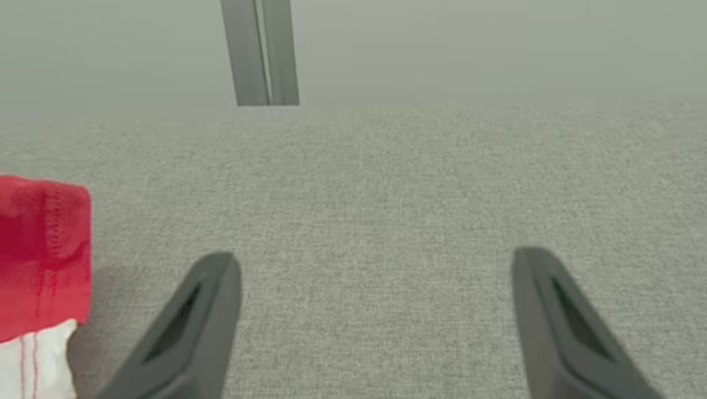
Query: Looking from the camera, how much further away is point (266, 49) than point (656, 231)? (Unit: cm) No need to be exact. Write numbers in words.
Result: Forty-six centimetres
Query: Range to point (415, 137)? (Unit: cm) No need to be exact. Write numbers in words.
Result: Forty-three centimetres
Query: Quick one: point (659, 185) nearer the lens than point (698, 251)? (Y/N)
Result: N
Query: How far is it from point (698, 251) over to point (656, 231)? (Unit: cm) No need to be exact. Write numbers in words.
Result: Two centimetres
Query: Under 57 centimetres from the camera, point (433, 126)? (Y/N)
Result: Y
